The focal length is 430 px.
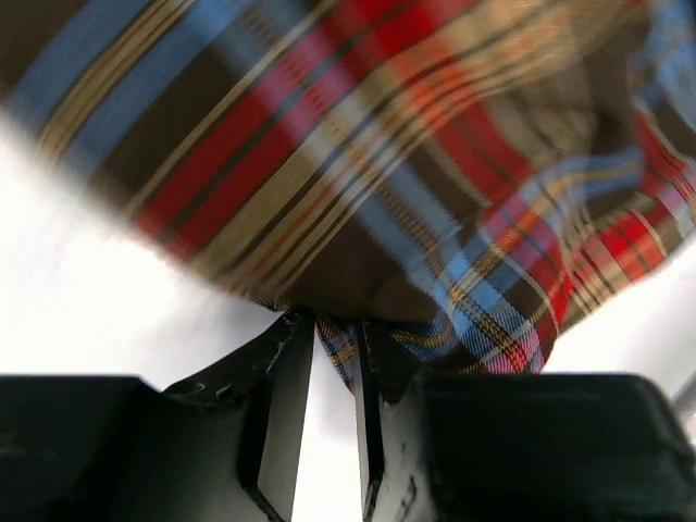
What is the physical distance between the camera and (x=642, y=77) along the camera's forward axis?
6.03 inches

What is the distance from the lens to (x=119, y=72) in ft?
0.322

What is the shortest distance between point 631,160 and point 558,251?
0.048m

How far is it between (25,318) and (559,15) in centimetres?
19.1

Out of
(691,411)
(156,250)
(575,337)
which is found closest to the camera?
(156,250)

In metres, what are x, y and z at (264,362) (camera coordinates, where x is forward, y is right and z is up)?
(0.091, -0.018, -0.021)

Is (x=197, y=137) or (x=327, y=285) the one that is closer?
(x=197, y=137)

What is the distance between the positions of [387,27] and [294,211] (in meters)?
0.057

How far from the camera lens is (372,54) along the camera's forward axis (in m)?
0.119

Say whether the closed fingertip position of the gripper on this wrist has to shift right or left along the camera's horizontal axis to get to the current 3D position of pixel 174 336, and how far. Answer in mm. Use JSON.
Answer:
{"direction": "left", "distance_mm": 51}

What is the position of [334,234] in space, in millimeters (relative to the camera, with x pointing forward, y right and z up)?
(125, -4, 9)

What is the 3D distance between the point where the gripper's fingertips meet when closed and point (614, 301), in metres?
0.126

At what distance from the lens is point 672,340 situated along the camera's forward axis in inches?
8.02

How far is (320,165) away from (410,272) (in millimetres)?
44

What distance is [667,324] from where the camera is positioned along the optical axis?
19.8cm

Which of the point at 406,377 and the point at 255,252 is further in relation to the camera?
the point at 255,252

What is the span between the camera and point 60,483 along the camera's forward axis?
1.20 inches

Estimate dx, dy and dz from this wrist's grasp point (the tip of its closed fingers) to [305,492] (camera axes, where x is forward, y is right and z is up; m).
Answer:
(0.030, -0.012, -0.079)

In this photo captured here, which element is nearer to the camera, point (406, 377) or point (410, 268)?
point (406, 377)

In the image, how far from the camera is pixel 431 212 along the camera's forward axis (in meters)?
0.135

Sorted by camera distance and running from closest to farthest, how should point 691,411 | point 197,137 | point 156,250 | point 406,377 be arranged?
point 406,377
point 197,137
point 156,250
point 691,411

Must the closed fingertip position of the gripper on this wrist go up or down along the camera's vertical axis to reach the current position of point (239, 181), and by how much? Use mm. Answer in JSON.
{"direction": "up", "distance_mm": 39}

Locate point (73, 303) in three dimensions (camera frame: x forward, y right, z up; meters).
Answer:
(0.129, -0.084, -0.012)

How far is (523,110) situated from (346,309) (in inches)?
3.51

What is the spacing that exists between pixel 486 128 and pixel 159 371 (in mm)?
135

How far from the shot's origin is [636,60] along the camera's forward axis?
0.151 m

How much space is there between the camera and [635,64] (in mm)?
151
